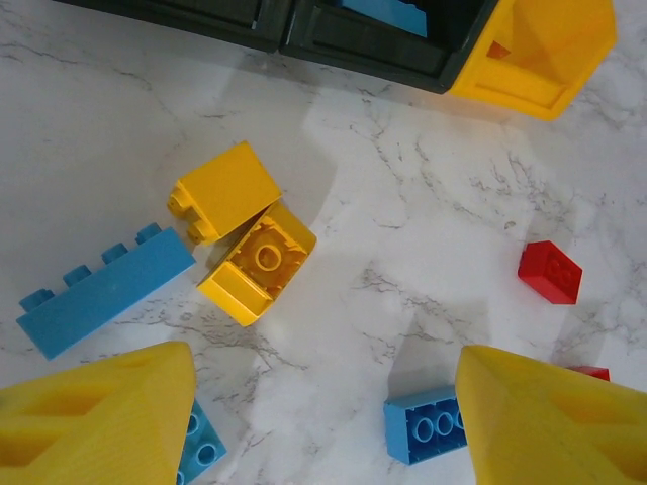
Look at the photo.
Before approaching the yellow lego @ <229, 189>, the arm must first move 45 millimetres left and 4 millimetres up.
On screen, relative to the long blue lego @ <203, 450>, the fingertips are higher.
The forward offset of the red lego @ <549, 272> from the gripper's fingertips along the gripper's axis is 184 millimetres.
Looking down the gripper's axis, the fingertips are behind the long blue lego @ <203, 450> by 36 millimetres.
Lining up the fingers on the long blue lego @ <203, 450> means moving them 54 millimetres left and 93 millimetres down.
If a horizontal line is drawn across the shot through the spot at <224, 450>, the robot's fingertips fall above it.
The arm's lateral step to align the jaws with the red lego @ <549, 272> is 169 millimetres right.
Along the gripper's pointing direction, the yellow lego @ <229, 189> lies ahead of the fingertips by 100 millimetres.
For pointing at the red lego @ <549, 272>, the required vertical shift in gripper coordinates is down.
